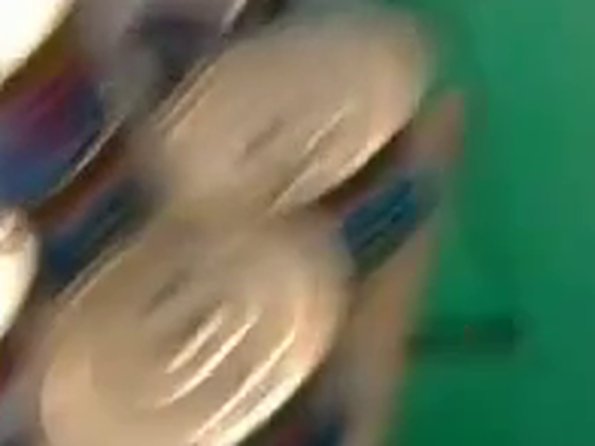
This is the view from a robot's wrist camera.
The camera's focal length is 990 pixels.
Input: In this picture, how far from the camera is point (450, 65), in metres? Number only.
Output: 0.601
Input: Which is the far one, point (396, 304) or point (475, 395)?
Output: point (475, 395)
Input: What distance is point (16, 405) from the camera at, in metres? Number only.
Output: 0.291
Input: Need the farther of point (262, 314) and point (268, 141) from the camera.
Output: point (268, 141)
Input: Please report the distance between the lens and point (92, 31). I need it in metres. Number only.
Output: 0.329
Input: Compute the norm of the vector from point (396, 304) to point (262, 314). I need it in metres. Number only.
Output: 0.060
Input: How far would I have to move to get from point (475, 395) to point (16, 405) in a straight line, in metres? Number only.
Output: 0.223
